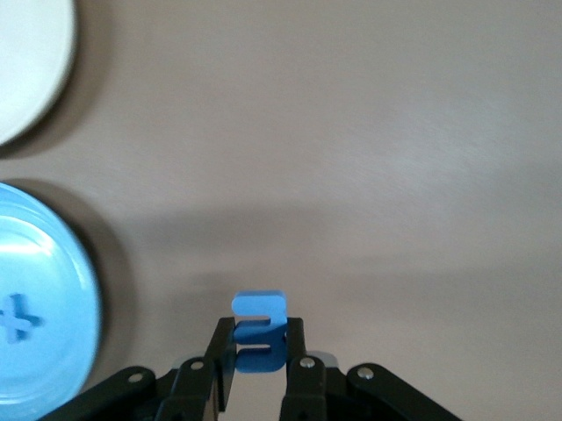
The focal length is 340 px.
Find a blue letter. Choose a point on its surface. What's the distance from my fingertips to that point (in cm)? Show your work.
Where the fingertips would meet: pixel (260, 335), depth ≈ 16.4 cm
Blue letter: pixel (259, 329), depth ≈ 14.3 cm
Forward = object depth − fingertip depth = 14.3 − 16.4 = -2.1 cm
Right of the fingertips ≈ 0.1 cm
Down from the fingertips ≈ -1.0 cm
Distance = √(forward² + right² + down²) = √((-2.1)² + 0.1² + (-1.0)²) = 2.3 cm
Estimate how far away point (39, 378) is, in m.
0.276
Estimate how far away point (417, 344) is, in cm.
25.9
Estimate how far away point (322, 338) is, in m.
0.264
